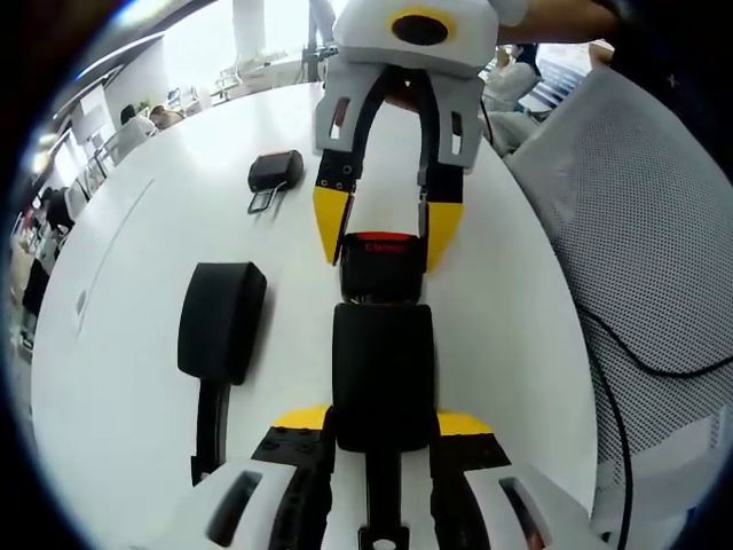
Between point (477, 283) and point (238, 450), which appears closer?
point (238, 450)

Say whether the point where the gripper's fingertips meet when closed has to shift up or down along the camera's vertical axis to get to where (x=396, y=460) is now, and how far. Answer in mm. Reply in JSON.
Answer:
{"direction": "down", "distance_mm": 20}

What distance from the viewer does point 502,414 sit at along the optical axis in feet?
0.410

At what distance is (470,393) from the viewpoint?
132mm

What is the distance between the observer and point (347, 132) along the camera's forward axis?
11.7cm

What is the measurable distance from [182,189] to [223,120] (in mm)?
266

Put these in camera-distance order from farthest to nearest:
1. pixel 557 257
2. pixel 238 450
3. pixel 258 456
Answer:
pixel 557 257 > pixel 238 450 > pixel 258 456

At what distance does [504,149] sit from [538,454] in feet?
3.945

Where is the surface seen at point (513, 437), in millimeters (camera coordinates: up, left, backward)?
(-91, -87, -117)

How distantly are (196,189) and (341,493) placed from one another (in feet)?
1.098

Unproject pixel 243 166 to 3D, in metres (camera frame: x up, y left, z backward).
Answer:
(0.155, 0.164, -0.232)

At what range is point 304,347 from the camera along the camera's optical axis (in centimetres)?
14.1

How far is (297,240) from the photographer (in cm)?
17.9

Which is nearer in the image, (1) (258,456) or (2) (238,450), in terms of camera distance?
(1) (258,456)

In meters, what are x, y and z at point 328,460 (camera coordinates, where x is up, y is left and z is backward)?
(-0.057, 0.017, -0.068)

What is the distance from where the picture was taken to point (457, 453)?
0.066 metres

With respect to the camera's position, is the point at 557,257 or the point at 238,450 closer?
the point at 238,450

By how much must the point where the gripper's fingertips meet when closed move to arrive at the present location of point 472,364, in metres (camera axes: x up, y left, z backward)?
(0.014, -0.056, -0.025)

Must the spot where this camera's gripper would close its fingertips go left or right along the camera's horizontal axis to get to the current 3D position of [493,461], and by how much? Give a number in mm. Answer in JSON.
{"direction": "right", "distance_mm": 34}

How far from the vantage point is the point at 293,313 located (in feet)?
0.496

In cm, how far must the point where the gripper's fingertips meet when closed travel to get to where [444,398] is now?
3.9

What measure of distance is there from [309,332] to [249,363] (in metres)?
0.045

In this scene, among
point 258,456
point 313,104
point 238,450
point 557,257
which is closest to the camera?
point 258,456

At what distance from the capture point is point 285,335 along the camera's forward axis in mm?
144

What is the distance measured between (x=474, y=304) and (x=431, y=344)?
66 mm

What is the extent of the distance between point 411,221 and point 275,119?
33.0cm

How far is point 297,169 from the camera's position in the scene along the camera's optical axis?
8.06 inches
